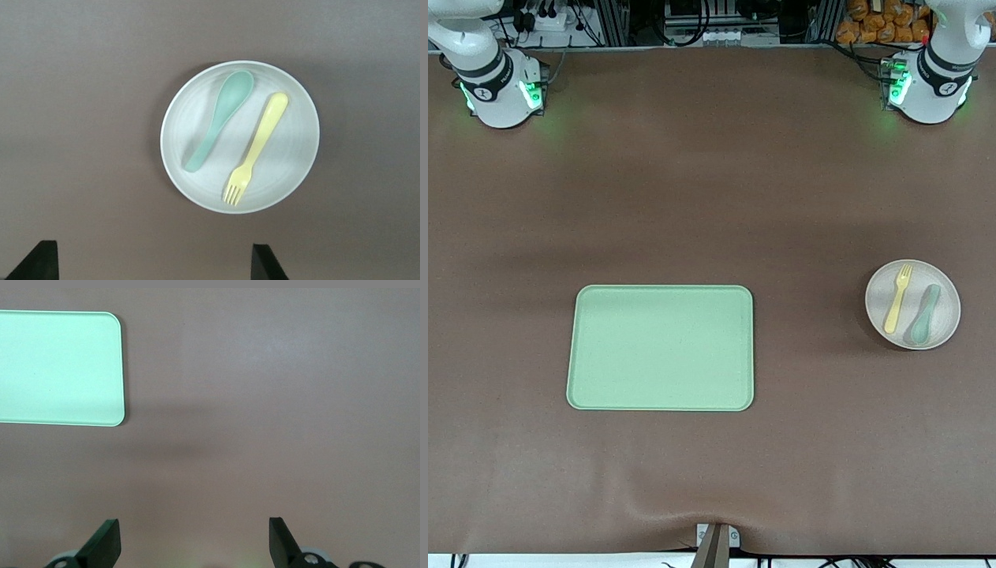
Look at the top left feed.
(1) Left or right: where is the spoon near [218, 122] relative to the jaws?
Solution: Right
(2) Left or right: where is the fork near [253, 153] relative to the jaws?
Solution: Right
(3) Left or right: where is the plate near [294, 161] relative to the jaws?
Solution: Right
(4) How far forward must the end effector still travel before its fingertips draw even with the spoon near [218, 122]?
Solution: 25.6 cm
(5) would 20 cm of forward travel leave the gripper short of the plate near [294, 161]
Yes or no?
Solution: Yes
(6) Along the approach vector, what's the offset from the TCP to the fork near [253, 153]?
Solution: 26.8 cm
